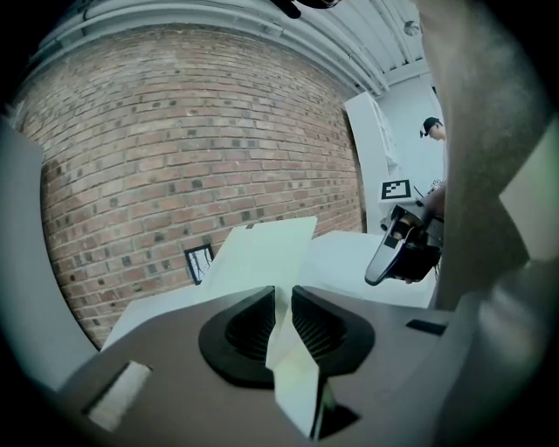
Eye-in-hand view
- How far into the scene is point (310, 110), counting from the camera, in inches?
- About 32.4 inches.
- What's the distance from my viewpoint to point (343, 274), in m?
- It's about 0.402 metres away.
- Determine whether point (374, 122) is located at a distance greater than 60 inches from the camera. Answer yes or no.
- No.
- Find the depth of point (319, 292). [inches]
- 3.8 inches or so.
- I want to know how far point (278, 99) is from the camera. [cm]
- That's 67.0 centimetres.
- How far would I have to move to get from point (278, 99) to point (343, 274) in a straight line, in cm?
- 103.1 centimetres or so.
